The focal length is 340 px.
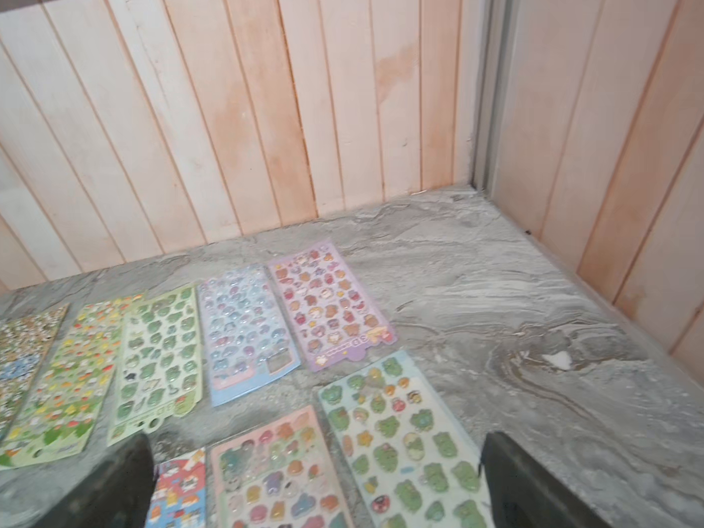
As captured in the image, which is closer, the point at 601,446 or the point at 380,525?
the point at 380,525

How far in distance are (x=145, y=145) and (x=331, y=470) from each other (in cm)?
46.5

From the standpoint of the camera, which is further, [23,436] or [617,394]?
[23,436]

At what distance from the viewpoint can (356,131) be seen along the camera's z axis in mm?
508

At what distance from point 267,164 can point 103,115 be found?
0.751 ft

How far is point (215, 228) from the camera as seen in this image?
0.546 meters

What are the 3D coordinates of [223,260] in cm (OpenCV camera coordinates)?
(-20.5, -0.5, 51.4)

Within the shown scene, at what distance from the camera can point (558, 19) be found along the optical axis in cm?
39.3

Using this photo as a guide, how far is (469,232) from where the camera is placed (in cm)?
48.7

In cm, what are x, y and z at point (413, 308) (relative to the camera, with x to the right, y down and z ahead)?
(6.7, 4.7, 39.2)

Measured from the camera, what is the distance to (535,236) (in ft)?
1.642

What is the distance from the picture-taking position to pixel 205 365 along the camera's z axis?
0.365 metres

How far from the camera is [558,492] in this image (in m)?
0.074

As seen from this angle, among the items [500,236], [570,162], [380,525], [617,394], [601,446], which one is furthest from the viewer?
[500,236]

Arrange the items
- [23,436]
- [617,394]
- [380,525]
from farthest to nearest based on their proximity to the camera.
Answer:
[23,436], [617,394], [380,525]

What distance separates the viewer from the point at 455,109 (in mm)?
518

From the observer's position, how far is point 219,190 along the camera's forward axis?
516 mm

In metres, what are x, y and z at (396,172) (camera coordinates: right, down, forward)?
(0.067, -0.138, 0.553)

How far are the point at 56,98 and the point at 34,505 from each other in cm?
44.4

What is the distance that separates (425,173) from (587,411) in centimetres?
37.5

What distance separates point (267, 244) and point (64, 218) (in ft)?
1.061

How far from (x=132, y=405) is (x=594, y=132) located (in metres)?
0.559

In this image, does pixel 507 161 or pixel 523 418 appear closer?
pixel 523 418
